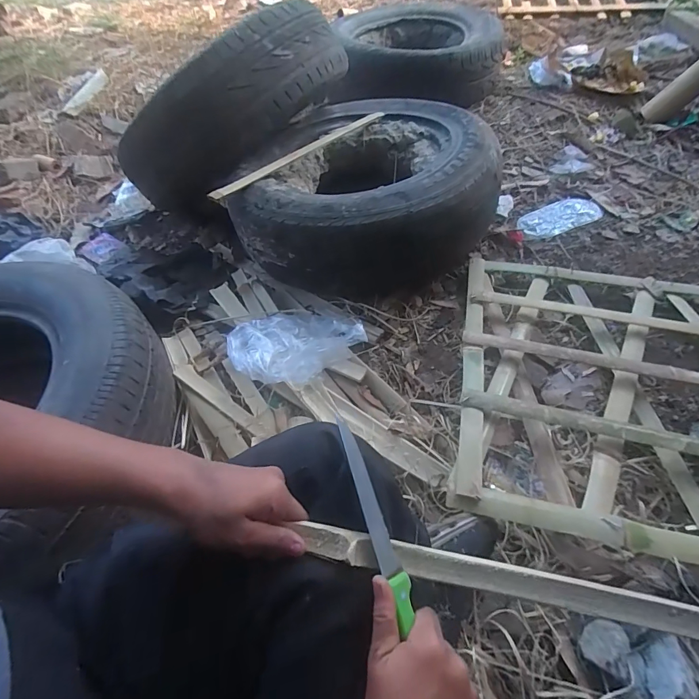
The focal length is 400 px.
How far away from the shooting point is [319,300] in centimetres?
81.2

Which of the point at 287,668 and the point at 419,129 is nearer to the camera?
the point at 287,668

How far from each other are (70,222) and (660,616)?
148.1 centimetres

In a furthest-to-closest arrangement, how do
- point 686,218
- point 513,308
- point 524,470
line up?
point 686,218 → point 513,308 → point 524,470

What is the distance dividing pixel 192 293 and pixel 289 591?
64.2cm

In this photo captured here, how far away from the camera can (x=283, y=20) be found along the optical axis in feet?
2.453

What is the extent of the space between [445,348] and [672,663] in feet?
1.507

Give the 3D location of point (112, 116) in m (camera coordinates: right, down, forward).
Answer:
(-0.843, -0.833, 1.390)

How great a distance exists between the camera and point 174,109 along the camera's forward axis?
757 millimetres

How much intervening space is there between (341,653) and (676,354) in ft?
2.259

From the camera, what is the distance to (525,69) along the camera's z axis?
1.357 m

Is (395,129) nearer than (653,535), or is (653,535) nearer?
(653,535)

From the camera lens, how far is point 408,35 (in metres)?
1.486

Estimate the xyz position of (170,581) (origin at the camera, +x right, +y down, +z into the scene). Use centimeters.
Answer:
(-15.0, 19.4, 35.9)

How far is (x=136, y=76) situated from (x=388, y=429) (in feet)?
5.689

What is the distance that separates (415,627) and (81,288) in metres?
0.645

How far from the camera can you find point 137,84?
4.759ft

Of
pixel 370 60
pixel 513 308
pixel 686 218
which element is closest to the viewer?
pixel 513 308

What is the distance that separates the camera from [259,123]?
0.798 m

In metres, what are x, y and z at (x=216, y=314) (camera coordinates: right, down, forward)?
(-0.275, -0.076, 0.833)

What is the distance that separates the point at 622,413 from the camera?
545mm

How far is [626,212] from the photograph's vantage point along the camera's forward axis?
88.8 centimetres

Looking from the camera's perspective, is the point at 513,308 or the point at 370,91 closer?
the point at 513,308
